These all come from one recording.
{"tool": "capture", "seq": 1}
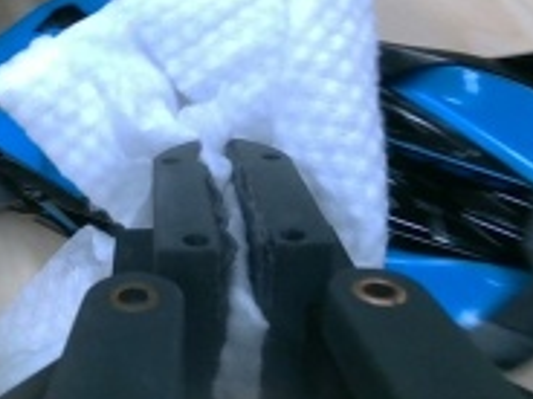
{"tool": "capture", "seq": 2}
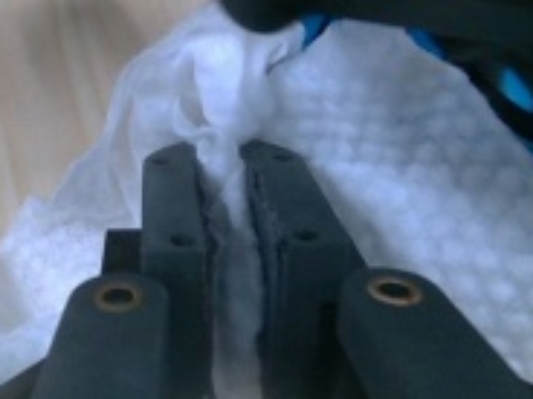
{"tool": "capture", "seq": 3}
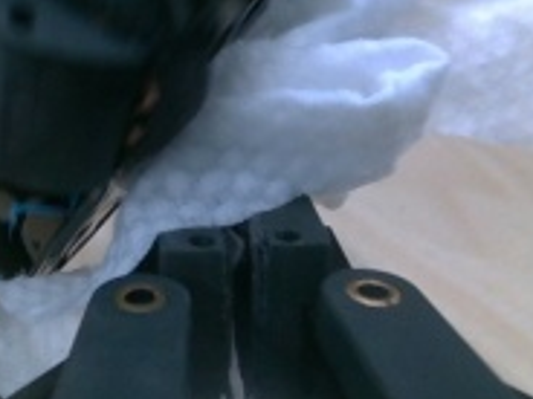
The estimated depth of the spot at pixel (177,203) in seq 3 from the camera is 107 mm.
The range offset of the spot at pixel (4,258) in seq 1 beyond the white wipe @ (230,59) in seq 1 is 41 mm.
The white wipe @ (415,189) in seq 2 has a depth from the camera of 85 mm.
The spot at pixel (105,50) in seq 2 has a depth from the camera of 146 mm.
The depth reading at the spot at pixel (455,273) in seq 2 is 83 mm.
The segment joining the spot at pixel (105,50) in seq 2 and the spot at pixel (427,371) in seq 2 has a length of 117 mm.
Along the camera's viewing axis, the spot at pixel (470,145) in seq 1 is 124 mm out.
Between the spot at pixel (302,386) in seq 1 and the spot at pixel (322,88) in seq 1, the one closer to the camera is the spot at pixel (302,386) in seq 1.
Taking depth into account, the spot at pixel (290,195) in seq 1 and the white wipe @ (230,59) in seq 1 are 32 mm apart.
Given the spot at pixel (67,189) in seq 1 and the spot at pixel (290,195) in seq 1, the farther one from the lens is the spot at pixel (67,189) in seq 1.
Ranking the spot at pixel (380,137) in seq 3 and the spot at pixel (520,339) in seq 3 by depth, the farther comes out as the spot at pixel (520,339) in seq 3.
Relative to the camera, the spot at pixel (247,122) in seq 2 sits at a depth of 89 mm.
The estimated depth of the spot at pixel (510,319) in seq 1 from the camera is 104 mm.
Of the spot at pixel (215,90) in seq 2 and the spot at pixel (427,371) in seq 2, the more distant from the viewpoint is the spot at pixel (215,90) in seq 2.
